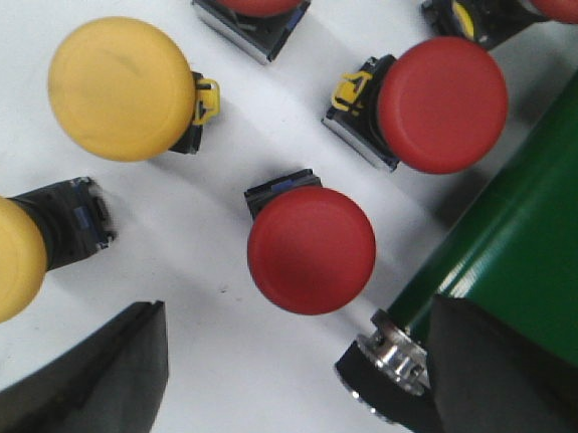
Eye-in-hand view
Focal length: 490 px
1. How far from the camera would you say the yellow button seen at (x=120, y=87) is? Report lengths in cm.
Approximately 13.1 cm.
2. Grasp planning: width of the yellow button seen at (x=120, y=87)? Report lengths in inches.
Something like 1.5 in.
